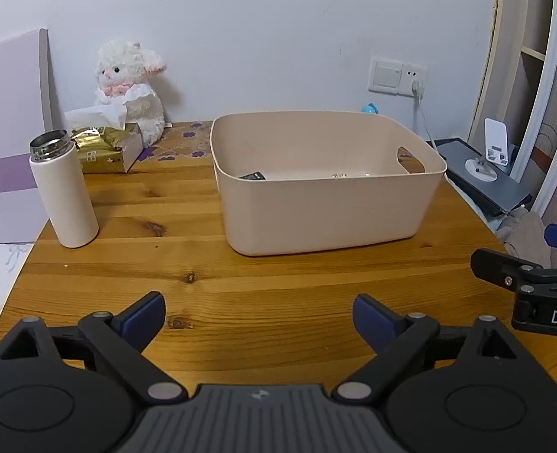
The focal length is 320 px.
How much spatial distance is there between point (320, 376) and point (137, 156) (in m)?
0.521

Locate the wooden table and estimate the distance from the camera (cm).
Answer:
(172, 266), 38.2 cm

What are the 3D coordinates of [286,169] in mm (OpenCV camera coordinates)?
(14, -96, 540)

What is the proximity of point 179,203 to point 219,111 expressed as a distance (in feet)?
1.185

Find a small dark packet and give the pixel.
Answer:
(253, 176)

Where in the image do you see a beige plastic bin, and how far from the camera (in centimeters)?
(329, 214), 36.0 centimeters

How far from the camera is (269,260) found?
401 millimetres

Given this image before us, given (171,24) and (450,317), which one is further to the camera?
(171,24)

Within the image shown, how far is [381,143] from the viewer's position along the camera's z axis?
528mm

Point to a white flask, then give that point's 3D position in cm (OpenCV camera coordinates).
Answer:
(62,192), at (-26.5, -4.1, 33.4)

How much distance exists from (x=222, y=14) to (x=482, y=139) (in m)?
0.859

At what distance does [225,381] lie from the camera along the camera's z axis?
27.3 centimetres

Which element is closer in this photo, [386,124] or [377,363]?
[377,363]

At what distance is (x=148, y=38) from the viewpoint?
0.597 meters

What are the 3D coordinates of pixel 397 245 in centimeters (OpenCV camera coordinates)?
(16.9, 2.7, 43.7)

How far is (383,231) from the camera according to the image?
1.334 ft

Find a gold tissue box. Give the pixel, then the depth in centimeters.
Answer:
(107, 149), 52.1 centimeters

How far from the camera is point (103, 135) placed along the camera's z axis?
1.733 feet

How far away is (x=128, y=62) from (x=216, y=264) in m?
0.460

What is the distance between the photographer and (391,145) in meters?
0.512

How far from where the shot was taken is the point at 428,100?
805mm

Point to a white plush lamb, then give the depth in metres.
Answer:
(129, 88), 0.562 metres

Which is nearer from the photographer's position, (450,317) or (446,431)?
(446,431)
